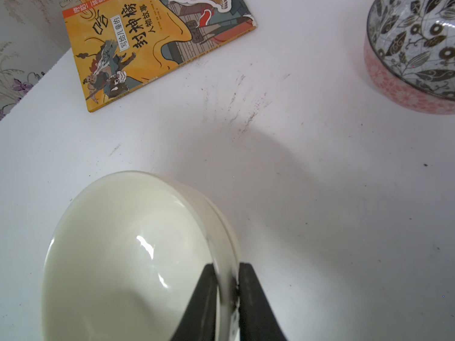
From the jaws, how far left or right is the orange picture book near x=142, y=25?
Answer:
left 11.1 cm
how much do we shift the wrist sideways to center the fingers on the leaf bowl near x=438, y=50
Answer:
right 19.2 cm
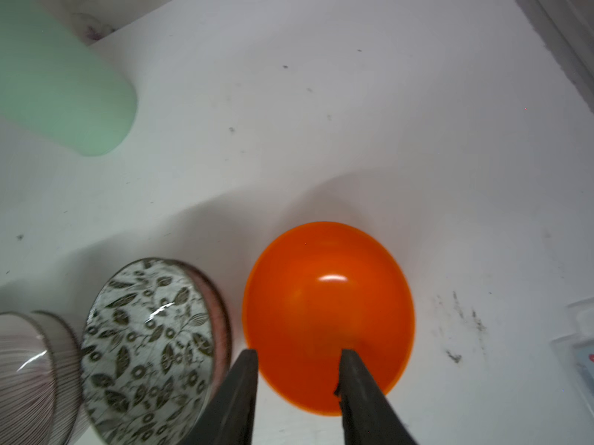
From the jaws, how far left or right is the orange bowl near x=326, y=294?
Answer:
right 2.5 cm
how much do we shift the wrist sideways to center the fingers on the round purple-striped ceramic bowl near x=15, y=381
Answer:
left 24.3 cm
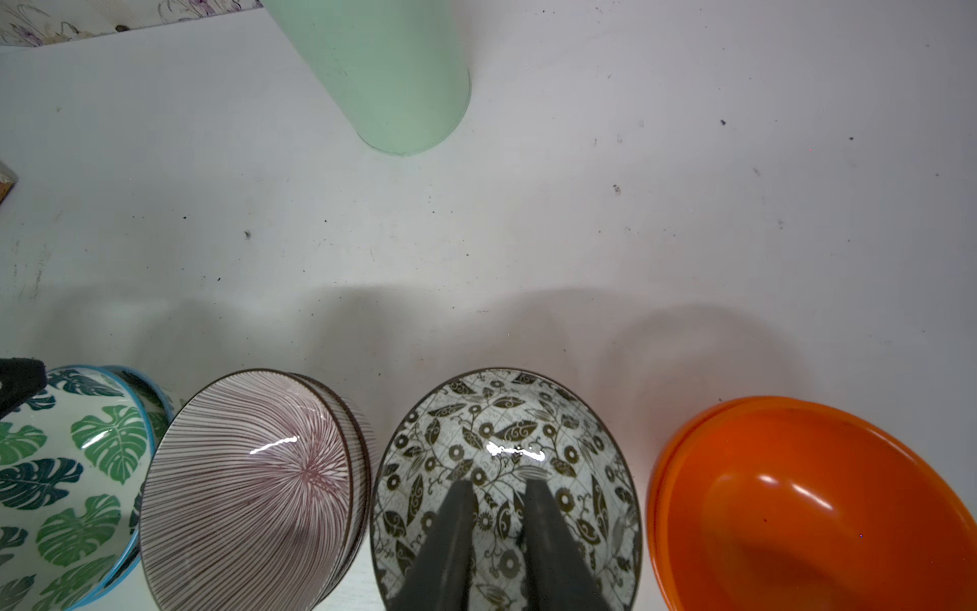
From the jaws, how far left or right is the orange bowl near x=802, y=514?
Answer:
right 15.2 cm
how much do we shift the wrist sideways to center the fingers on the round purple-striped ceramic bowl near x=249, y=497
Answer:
left 14.1 cm
